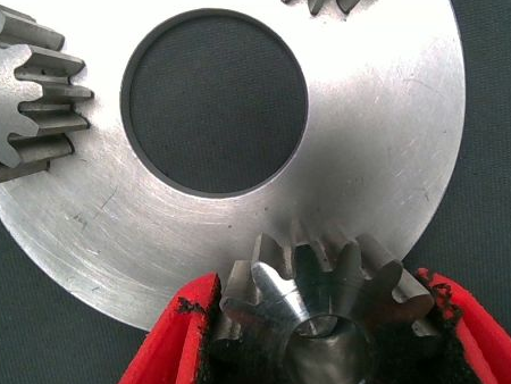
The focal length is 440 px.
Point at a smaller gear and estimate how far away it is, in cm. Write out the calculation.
Location: (325, 333)
Edges: (216, 334), (434, 352)
Size in the image = sqrt((434 - 216)^2 + (352 - 334)^2) = 219 px
Actual size: about 3.9 cm
Distance = focal length * actual size / size in the image = 440 * 3.9 / 219 = 7.8 cm
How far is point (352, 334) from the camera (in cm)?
8.2
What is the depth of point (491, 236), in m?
0.133
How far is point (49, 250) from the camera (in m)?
0.123
